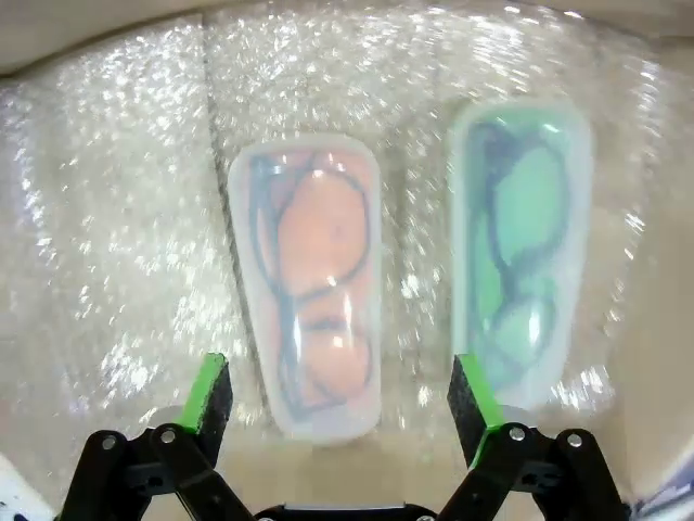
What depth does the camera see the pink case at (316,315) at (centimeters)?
19.6
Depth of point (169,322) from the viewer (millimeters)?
199
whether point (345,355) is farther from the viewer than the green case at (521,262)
yes
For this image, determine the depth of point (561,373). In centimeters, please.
19.7
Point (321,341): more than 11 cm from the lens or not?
yes
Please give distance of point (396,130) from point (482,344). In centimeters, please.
10.6
